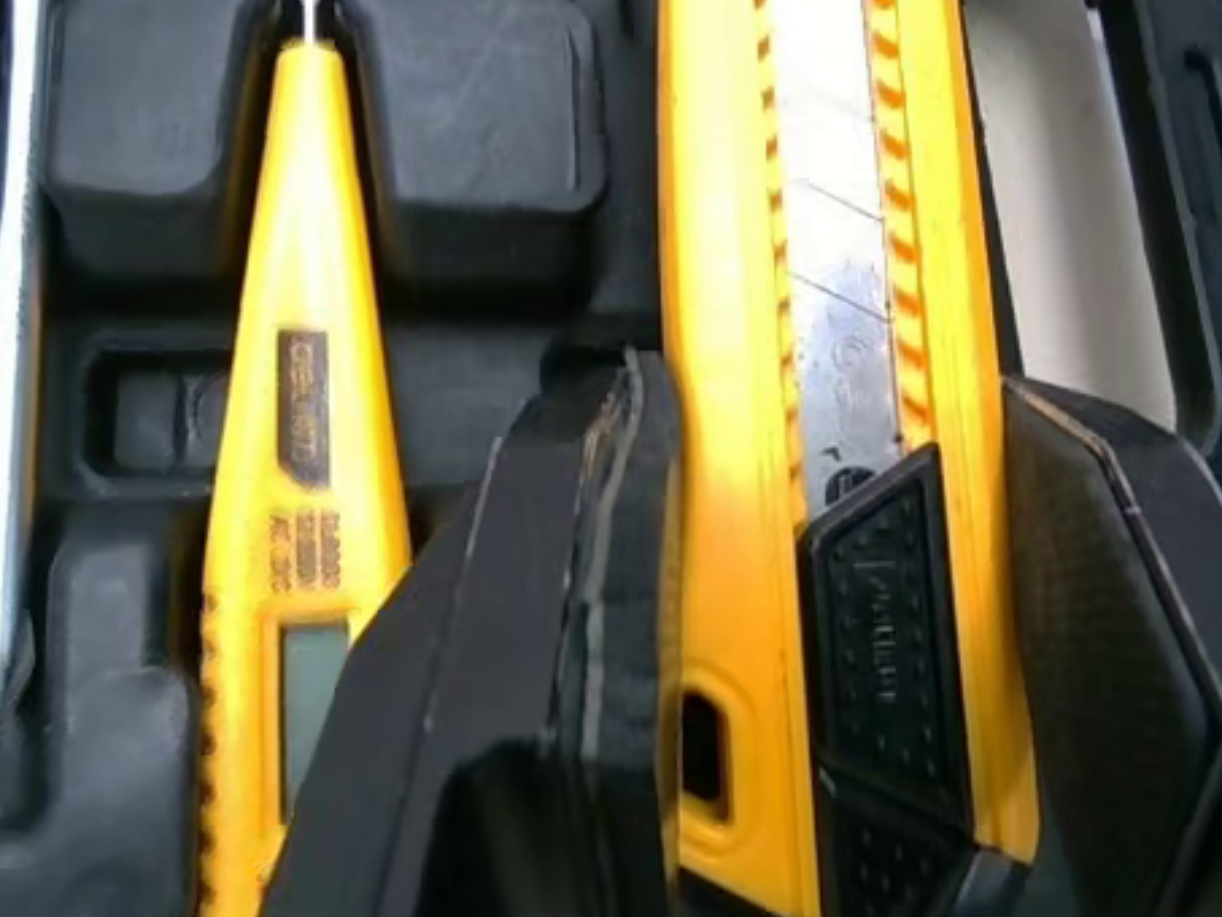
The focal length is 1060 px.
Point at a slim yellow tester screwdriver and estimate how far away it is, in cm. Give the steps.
Position in the image: (308, 519)
Edge pixels: (217, 483), (402, 504)
Span in pixels = √((402 - 217)² + (504 - 483)²) = 186 px
Actual span ≈ 1.5 cm
Depth = focal length × actual span / span in pixels = 1060 × 1.5 / 186 = 8.5 cm
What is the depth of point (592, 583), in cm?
6.6
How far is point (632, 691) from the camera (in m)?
0.061
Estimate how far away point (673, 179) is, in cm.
9.7
